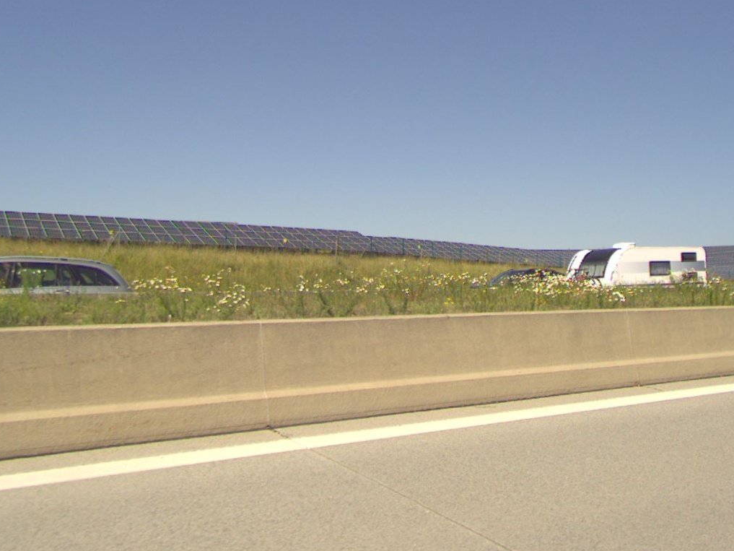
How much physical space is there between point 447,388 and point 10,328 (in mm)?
4192

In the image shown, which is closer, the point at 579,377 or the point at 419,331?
the point at 419,331

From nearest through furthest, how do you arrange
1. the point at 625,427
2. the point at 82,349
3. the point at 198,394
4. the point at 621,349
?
the point at 82,349 < the point at 198,394 < the point at 625,427 < the point at 621,349

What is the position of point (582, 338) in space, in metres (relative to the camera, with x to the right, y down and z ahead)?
(2.54, 0.71, 8.63)

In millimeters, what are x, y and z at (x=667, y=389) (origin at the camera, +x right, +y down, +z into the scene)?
(3410, 1243, 8348)

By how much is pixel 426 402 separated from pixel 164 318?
2.79 meters

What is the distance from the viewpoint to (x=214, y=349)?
19.9 feet

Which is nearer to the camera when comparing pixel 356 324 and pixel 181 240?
pixel 356 324

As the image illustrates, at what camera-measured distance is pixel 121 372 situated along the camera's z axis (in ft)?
18.5

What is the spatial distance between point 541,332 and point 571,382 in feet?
2.25

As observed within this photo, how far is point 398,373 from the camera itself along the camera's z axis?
709cm

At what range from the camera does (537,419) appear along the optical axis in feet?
21.8

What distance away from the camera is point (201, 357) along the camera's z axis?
601cm

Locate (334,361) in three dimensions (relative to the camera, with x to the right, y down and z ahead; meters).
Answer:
(-0.32, 0.78, 6.74)

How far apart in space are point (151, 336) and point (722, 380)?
702cm

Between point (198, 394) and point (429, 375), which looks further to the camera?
point (429, 375)

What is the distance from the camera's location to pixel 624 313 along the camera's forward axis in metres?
9.13

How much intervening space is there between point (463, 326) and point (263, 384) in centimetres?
240

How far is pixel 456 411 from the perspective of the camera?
22.6ft

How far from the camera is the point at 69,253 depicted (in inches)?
1123

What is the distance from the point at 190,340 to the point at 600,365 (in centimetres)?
514

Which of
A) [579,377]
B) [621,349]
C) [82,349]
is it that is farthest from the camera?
[621,349]

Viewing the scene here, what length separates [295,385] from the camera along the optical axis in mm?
6479
